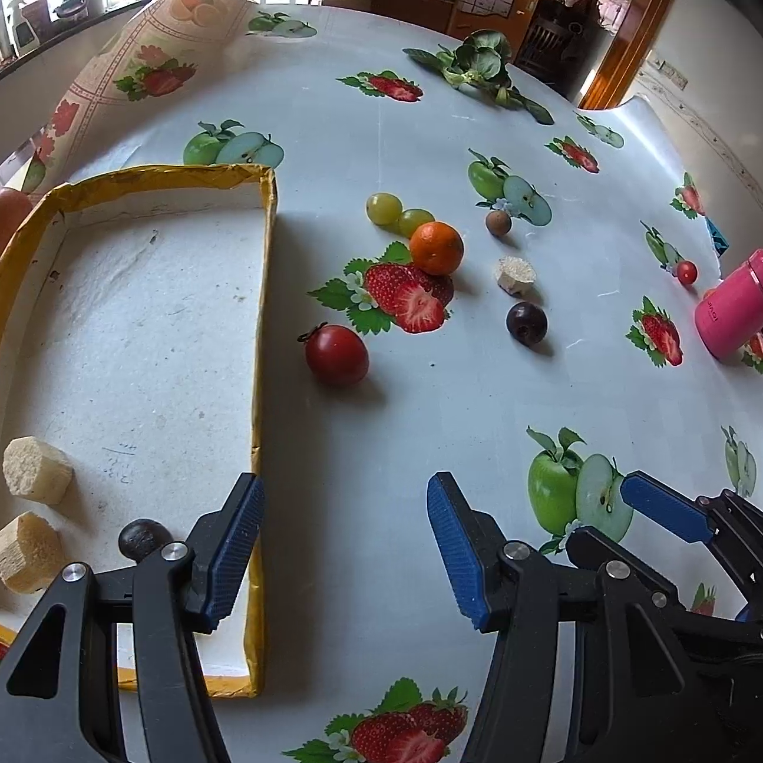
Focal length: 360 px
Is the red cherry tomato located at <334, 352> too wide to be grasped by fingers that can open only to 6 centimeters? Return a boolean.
false
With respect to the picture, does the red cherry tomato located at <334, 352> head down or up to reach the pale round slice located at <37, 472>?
down
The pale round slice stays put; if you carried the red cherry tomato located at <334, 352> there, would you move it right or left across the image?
left
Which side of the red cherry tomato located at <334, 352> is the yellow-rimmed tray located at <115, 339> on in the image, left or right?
left
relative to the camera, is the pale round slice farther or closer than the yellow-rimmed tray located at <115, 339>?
closer
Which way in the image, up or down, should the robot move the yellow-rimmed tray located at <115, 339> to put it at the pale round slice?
down
